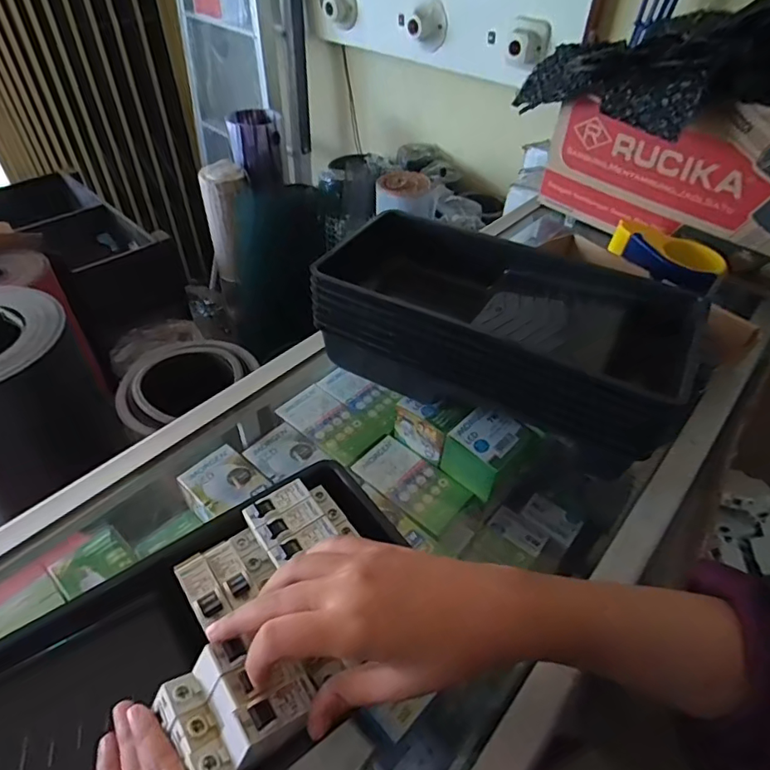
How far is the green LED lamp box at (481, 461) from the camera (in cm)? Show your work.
Edge pixels: (509, 417), (458, 483)
Actual size ≈ 8.4 cm
Size in pixels = √((509 - 458)² + (483 - 417)²) = 83 px
Focal length ≈ 510 px
Distance from the camera = focal length · actual size / size in pixels = 510 · 8.4 / 83 = 51.6 cm
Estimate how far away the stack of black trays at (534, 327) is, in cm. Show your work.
Edge pixels: (312, 270), (697, 399)
Actual size ≈ 38.9 cm
Size in pixels = √((697 - 312)² + (399 - 270)²) = 406 px
Distance from the camera = focal length · actual size / size in pixels = 510 · 38.9 / 406 = 48.9 cm
